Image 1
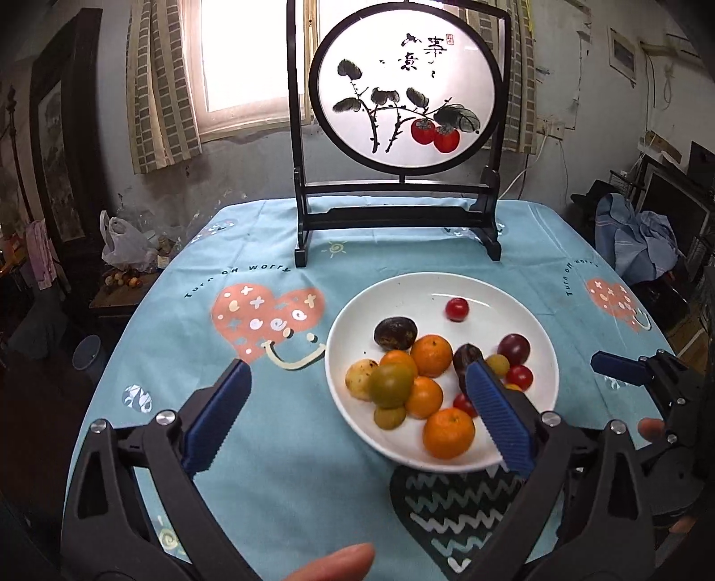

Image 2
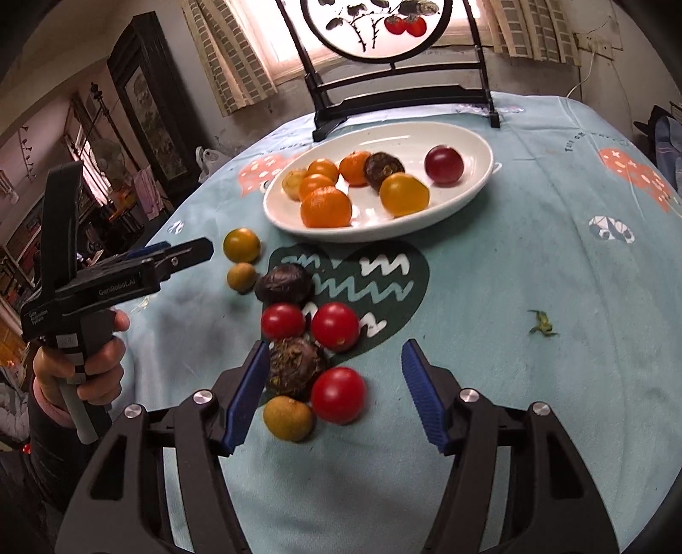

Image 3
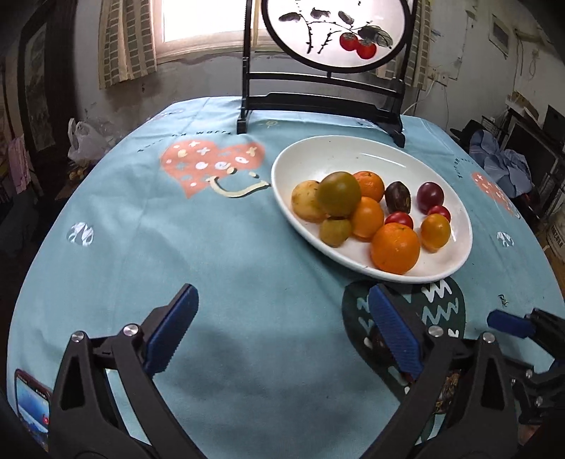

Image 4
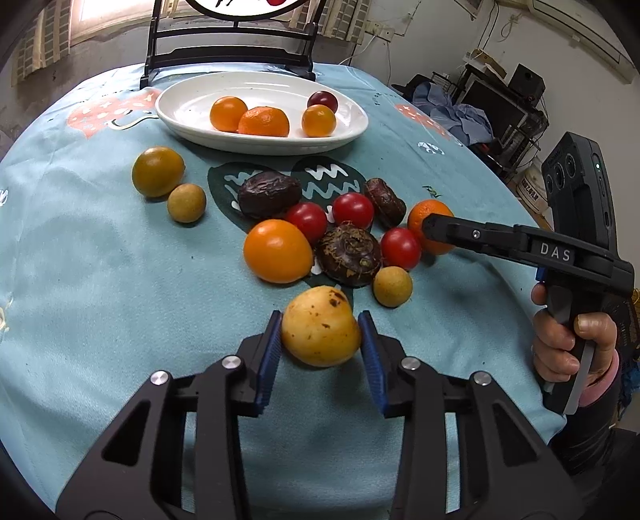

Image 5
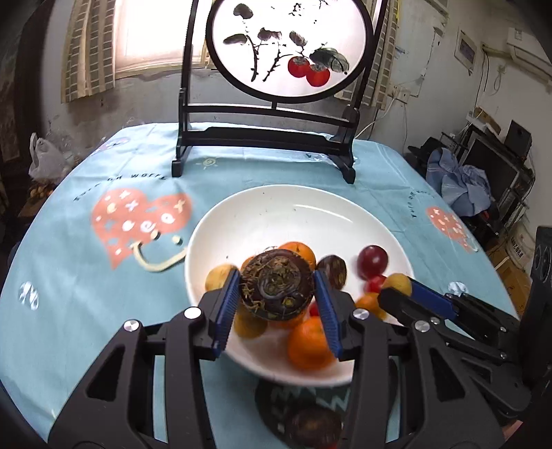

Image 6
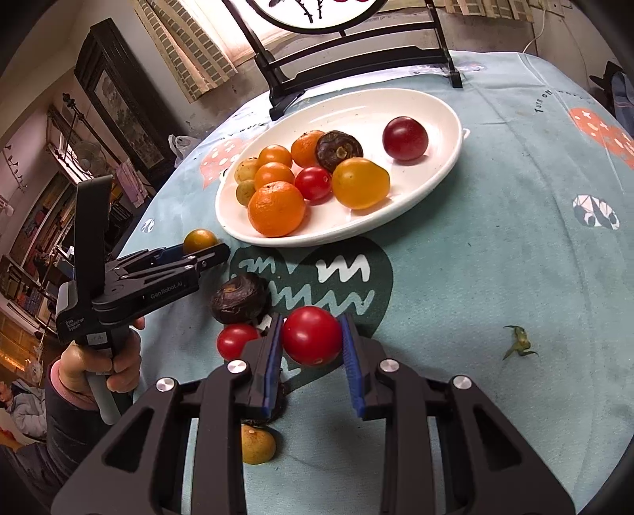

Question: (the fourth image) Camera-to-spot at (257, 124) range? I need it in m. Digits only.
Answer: 0.179

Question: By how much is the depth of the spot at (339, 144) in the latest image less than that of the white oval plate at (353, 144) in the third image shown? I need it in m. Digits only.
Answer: 0.122

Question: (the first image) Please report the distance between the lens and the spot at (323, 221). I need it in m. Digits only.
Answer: 0.478

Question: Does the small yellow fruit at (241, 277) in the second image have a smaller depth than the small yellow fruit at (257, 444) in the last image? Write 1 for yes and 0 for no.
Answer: 0

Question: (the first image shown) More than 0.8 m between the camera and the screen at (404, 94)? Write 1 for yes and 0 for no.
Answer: 0

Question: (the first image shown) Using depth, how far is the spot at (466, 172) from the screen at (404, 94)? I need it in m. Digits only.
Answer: 0.799

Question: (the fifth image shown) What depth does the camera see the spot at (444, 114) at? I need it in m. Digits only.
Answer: 0.954

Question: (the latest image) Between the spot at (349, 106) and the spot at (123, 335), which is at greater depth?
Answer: spot at (349, 106)

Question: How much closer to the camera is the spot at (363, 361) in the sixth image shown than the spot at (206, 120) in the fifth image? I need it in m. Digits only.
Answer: 0.832

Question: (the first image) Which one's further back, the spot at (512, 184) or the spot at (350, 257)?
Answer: spot at (512, 184)

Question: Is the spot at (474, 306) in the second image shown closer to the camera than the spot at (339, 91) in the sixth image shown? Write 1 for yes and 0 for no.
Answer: 1

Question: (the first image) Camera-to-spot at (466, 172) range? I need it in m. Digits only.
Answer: 1.023

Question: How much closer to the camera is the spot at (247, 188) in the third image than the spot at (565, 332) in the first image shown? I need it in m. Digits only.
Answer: 0.051

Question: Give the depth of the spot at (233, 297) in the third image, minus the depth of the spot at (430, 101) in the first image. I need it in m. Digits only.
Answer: -0.183

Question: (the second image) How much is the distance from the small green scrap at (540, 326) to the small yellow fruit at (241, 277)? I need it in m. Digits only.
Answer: 0.236

